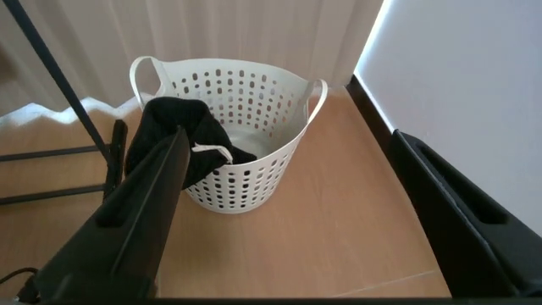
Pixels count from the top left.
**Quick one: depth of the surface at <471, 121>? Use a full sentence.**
The depth of the surface at <471, 121> is 71.2 cm.

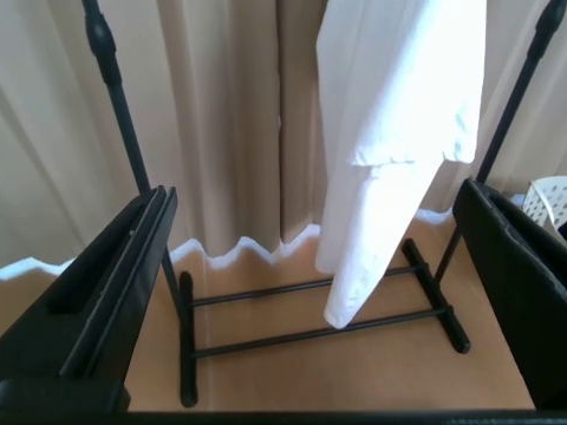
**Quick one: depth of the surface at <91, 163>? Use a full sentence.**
The depth of the surface at <91, 163> is 107.5 cm.

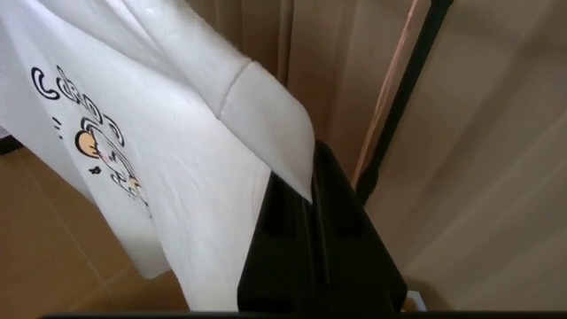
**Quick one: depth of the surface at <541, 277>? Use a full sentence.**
The depth of the surface at <541, 277> is 76.0 cm.

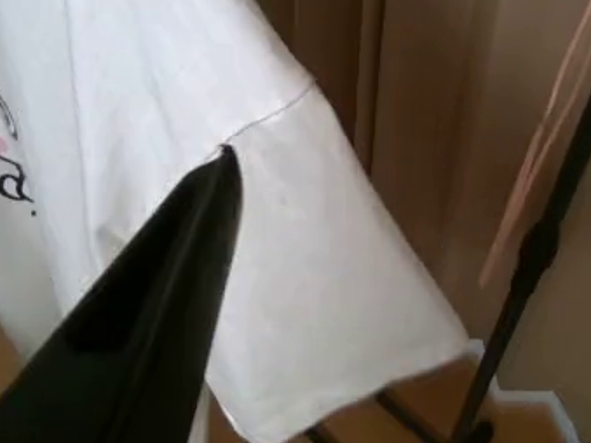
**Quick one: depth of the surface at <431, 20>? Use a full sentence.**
The depth of the surface at <431, 20> is 85.0 cm.

